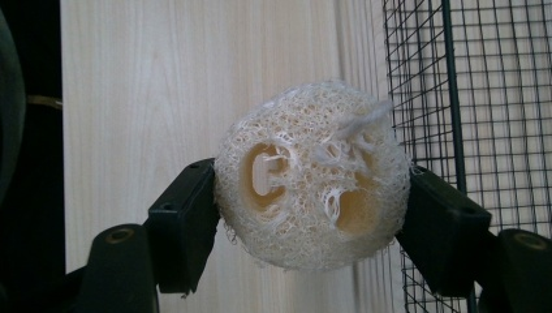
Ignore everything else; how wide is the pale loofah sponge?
5.4 cm
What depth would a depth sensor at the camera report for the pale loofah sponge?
7.4 cm
